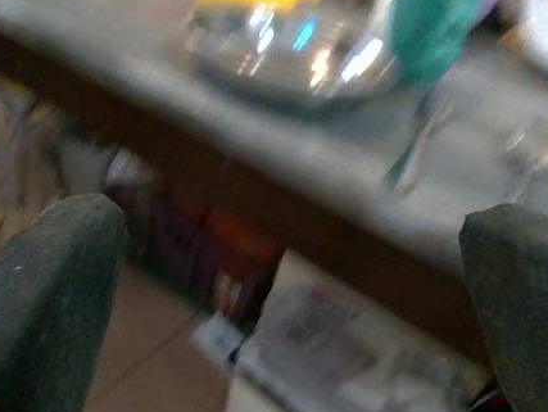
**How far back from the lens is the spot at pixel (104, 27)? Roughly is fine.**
~41 centimetres

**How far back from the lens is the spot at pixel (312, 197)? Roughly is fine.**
~31 centimetres

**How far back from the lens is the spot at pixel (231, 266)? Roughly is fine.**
~103 centimetres

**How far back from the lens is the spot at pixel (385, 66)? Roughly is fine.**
~39 centimetres

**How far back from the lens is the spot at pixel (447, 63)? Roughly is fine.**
~41 centimetres

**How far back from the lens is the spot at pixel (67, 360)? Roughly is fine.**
~7 centimetres

